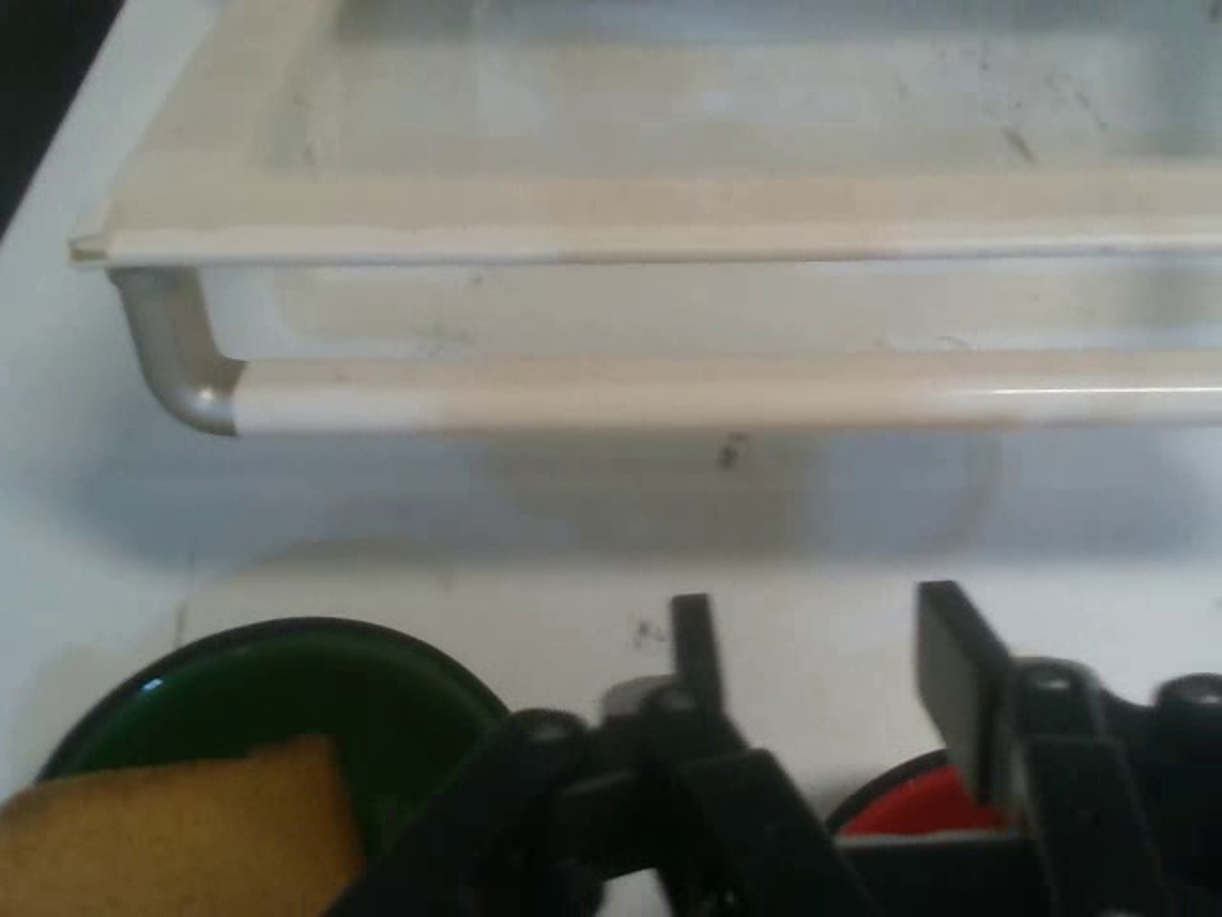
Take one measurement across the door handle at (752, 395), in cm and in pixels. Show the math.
True size ≈ 23.6 cm
Opposite edges: (136, 345), (1108, 424)
Size in the image = sqrt((1108 - 136)^2 + (424 - 345)^2) = 975 px
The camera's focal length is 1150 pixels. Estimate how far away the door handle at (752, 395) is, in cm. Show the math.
Depth = focal length * true size / size in the image = 1150 * 23.6 / 975 = 27.8 cm
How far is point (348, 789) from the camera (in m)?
0.359
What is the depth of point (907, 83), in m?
0.452
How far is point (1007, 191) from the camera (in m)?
0.269
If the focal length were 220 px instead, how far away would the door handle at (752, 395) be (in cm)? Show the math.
Depth = focal length * true size / size in the image = 220 * 23.6 / 975 = 5.3 cm
